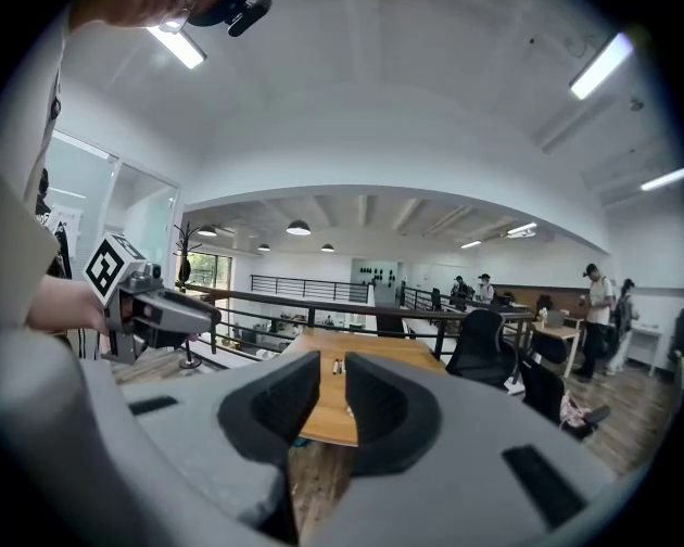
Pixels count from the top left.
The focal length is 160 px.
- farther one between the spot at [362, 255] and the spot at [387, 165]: the spot at [362, 255]
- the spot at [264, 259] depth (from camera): 6.9 m
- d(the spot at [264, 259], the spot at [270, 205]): 3.2 m
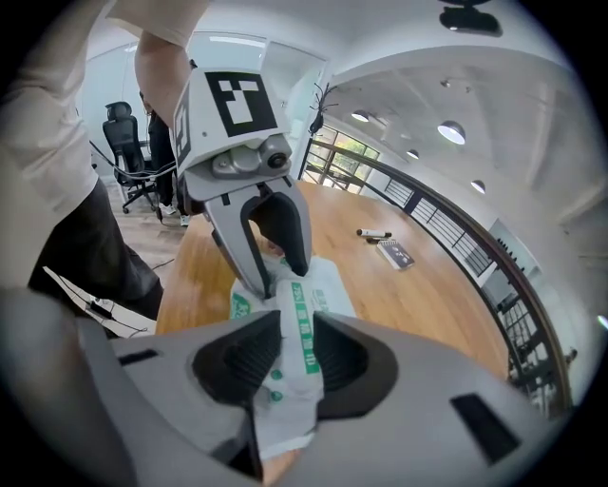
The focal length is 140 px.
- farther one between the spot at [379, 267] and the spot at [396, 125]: the spot at [396, 125]
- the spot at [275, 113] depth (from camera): 0.1 m
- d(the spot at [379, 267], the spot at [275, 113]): 0.3 m
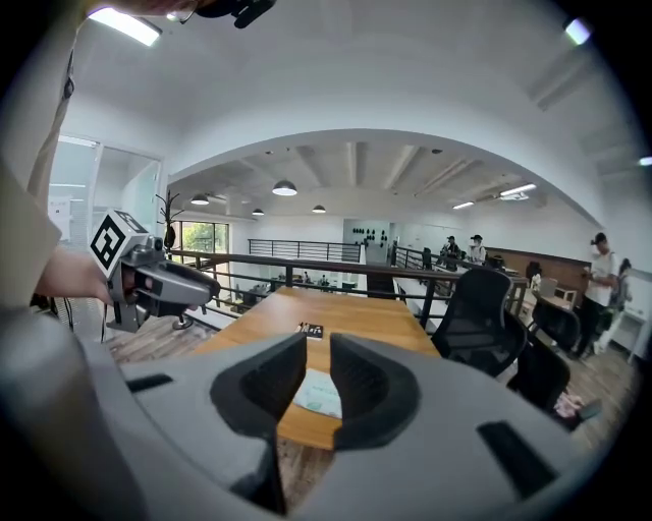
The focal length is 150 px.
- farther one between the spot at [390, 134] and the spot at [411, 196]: the spot at [411, 196]
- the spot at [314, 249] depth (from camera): 6.7 m
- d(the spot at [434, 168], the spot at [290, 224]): 5.7 m
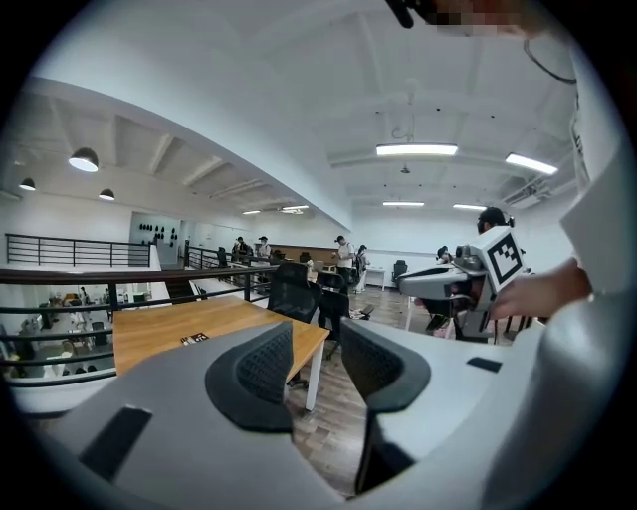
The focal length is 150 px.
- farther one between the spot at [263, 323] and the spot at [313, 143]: the spot at [313, 143]
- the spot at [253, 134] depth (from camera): 1.4 m
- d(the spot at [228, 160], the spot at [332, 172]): 3.0 m
